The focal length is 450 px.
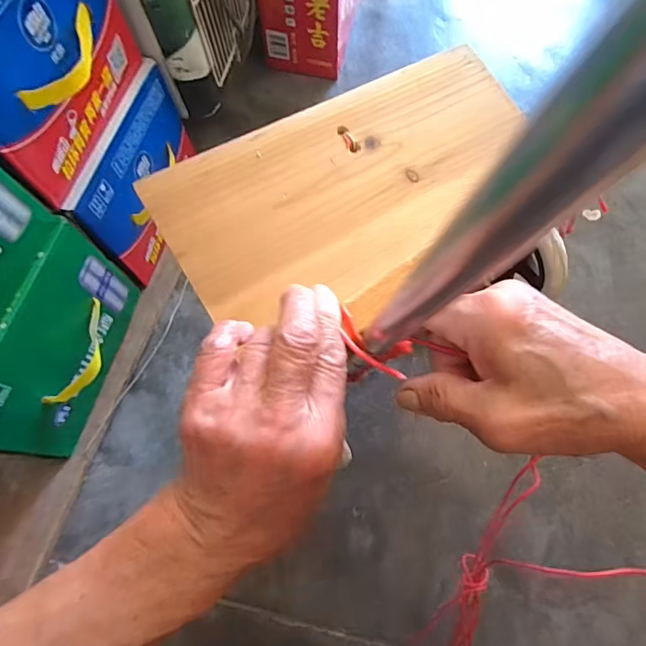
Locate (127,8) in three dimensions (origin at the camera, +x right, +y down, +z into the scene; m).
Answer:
(-0.181, -0.295, 0.431)

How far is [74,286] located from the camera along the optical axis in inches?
18.40

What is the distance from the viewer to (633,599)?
0.451m

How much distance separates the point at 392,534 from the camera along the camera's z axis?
19.50 inches

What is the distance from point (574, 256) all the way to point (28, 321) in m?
0.634

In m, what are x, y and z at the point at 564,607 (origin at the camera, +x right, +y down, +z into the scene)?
(0.251, 0.293, 0.455)

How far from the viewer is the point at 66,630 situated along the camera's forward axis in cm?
19.5

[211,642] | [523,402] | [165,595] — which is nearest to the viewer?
[523,402]

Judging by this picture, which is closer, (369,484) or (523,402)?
(523,402)

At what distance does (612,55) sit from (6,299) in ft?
4.043

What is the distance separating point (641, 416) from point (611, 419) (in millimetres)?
11

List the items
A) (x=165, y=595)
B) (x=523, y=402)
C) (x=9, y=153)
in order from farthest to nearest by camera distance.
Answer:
(x=9, y=153)
(x=165, y=595)
(x=523, y=402)

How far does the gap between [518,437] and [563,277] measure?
0.352 meters

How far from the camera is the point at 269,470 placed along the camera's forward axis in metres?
0.183

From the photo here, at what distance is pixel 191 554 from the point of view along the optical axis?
0.202 m

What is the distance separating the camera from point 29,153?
15.44 inches

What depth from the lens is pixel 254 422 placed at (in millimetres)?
186

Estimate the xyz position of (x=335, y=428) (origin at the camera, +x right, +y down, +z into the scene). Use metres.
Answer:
(0.006, 0.044, 0.193)

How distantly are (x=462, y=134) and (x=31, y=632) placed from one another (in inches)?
17.47

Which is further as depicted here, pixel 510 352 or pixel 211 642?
pixel 211 642

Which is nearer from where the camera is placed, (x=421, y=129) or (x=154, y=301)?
(x=421, y=129)

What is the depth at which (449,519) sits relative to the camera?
495 millimetres

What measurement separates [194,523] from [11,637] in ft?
0.251
